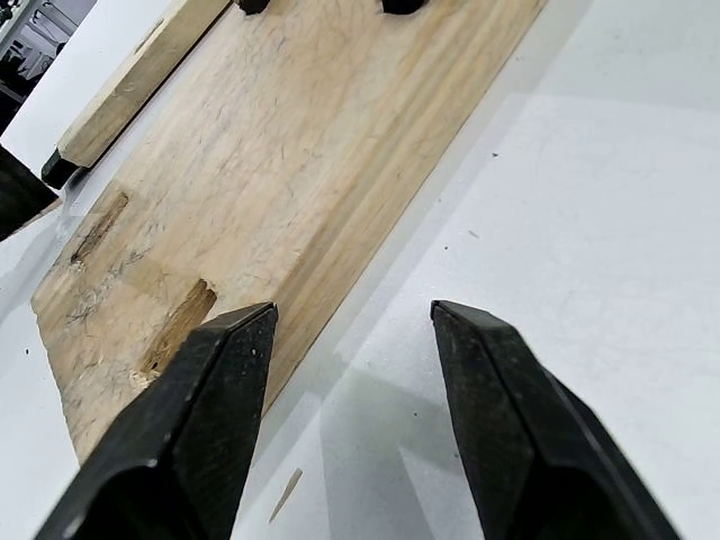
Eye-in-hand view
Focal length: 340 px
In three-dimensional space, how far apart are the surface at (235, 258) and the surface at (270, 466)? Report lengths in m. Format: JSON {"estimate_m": 0.069}
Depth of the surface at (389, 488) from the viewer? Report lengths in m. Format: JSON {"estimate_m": 0.090}
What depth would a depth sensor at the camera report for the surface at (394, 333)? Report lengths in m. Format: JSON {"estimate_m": 0.106}
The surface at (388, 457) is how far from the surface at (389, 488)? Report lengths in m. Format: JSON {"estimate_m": 0.007}
